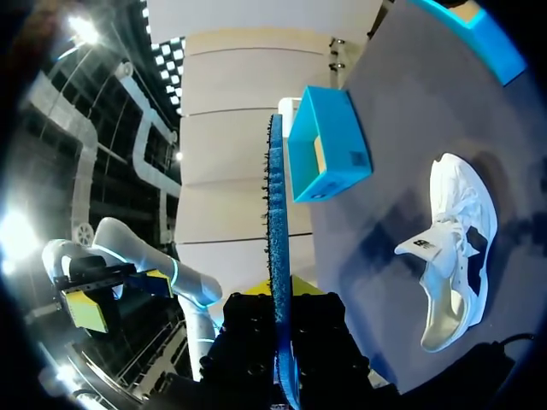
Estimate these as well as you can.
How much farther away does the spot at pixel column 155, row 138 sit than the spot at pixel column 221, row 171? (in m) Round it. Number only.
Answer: 1.9
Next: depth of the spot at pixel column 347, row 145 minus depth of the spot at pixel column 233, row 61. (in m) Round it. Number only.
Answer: -1.0
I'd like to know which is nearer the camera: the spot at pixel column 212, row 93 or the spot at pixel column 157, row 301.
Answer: spot at pixel column 212, row 93
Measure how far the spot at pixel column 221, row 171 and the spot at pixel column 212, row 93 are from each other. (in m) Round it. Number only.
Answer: 0.9
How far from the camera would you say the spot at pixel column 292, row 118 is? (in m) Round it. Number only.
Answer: 1.7
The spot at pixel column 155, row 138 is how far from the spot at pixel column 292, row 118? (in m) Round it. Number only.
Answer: 4.3
